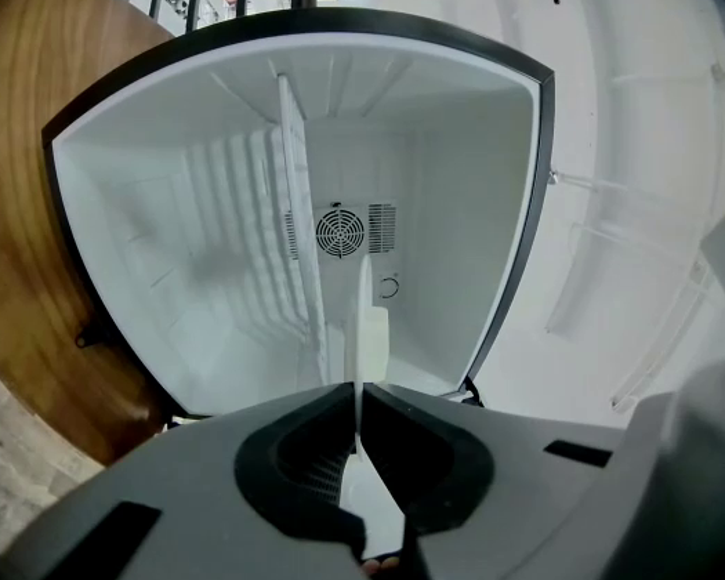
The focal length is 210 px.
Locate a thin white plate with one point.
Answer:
(358,321)

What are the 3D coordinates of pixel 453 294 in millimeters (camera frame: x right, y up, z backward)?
(145, -8, -318)

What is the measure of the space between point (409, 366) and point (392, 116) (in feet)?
1.416

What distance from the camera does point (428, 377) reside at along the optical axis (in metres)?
0.359

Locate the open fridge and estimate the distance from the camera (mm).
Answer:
(464,181), 254 mm

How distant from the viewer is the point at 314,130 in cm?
27.5

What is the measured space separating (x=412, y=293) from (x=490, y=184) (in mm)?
257

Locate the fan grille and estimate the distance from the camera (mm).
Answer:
(339,232), 373 mm

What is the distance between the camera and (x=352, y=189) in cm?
33.9

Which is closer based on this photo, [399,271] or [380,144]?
[380,144]

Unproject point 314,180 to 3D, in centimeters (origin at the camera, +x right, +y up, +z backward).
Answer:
(-8.0, 18.4, -31.9)

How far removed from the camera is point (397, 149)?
12.19 inches

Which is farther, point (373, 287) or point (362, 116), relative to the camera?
point (373, 287)

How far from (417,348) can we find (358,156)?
37.0cm

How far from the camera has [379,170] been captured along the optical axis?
32.6cm

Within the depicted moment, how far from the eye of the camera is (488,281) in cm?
25.0

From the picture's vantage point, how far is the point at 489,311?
252 mm

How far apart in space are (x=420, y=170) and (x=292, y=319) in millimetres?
381

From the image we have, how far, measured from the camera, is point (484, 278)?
25.6 cm
